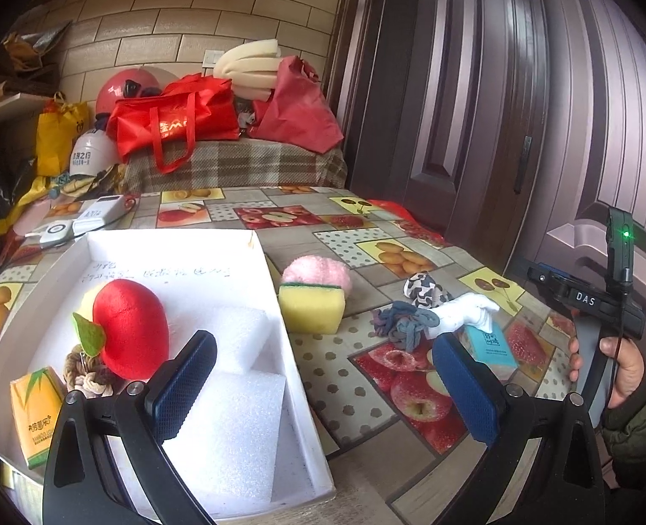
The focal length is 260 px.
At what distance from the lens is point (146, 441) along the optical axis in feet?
0.14

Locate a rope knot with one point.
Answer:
[85, 374]

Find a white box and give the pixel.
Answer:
(274, 325)

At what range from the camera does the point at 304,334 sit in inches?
9.34

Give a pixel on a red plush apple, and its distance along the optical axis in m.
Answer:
(131, 328), 0.118 m

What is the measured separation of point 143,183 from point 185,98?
27.7cm

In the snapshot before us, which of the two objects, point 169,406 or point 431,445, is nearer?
point 169,406

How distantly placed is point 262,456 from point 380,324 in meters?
0.16

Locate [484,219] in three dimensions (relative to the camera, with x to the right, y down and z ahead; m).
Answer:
(0.405, -0.109, 0.559)

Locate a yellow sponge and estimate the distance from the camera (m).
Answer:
(313, 309), 0.221 m

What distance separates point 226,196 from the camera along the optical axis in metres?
0.58

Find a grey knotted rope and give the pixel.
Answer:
(406, 326)

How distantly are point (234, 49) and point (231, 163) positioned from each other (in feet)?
1.36

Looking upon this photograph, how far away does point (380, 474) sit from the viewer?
0.408 ft

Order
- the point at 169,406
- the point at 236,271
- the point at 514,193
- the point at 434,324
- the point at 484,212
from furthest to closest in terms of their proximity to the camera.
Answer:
1. the point at 484,212
2. the point at 514,193
3. the point at 236,271
4. the point at 434,324
5. the point at 169,406

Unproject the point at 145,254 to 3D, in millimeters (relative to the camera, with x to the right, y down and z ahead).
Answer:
(-227, -11, 278)

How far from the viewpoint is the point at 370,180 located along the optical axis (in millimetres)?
967

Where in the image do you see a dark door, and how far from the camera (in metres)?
[476,115], 0.618 metres

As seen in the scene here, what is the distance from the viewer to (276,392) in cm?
14.6

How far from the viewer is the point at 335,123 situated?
779mm

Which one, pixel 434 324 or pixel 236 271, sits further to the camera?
pixel 236 271

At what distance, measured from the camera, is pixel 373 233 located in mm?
504

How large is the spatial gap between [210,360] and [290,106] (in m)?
0.82
